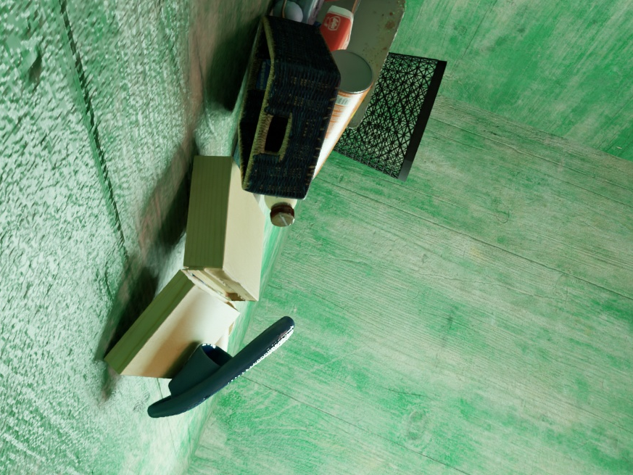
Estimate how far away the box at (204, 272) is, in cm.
80.1
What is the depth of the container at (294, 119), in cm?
73.0
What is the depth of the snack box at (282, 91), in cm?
91.3
